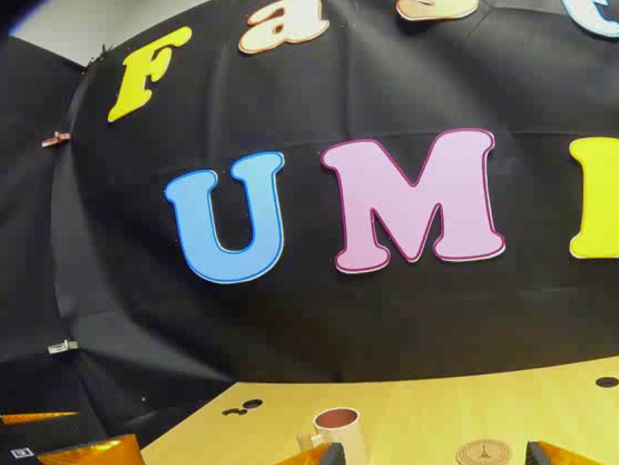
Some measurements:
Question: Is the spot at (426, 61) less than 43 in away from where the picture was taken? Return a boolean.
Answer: True

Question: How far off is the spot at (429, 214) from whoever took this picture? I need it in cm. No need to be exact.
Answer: Approx. 69 cm

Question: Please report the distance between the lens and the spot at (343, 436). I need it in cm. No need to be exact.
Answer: Approx. 45 cm

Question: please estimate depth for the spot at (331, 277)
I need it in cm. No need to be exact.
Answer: Approx. 77 cm

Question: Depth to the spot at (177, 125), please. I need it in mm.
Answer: Approx. 848 mm

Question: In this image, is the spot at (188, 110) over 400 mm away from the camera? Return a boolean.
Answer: True

